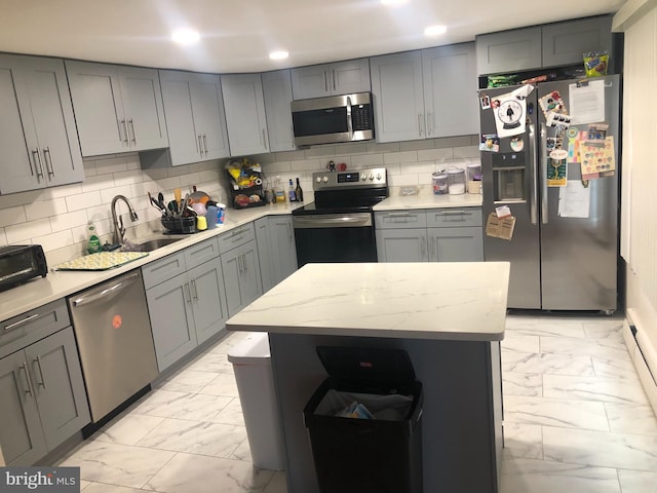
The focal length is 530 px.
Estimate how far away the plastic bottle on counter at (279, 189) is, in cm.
534.6
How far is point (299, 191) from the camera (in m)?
5.262
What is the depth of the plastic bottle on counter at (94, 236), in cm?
364.7
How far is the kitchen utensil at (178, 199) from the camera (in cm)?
432.0
